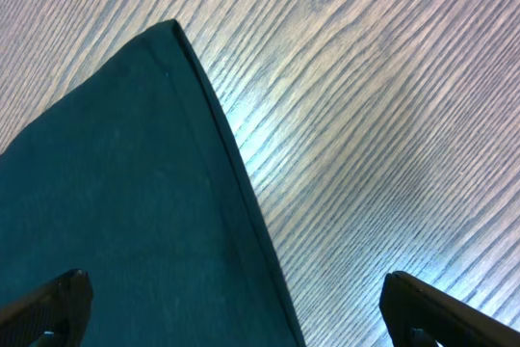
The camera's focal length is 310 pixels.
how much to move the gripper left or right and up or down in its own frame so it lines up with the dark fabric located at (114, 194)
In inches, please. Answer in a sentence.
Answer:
It's 3.5 inches to the left and 1.4 inches down in the gripper's frame.
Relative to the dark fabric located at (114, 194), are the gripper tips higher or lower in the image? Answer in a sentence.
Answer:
The gripper tips are lower in the image.
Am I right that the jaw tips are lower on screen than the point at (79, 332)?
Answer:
No.
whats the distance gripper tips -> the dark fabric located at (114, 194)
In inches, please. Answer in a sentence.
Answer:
The gap is 6.2 inches.
